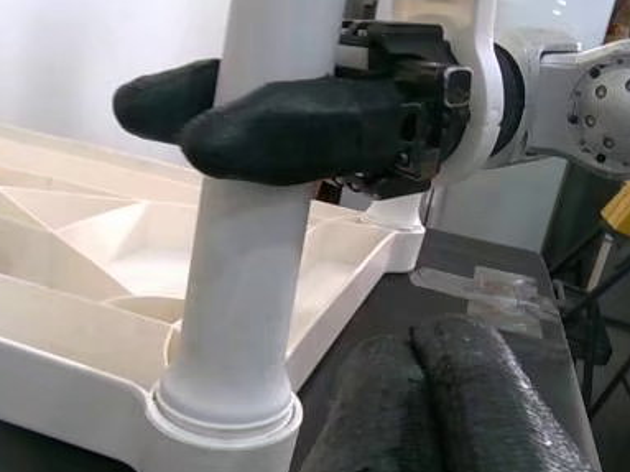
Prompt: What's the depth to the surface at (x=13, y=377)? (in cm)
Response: 25.7 cm

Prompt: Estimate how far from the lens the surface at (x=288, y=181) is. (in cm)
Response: 19.2 cm

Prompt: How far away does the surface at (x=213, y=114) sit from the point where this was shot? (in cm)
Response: 18.0 cm

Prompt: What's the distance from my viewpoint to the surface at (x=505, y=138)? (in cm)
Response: 27.6 cm

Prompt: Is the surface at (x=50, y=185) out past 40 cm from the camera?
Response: yep

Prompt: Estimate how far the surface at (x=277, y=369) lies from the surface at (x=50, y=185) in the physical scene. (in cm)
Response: 29.7 cm

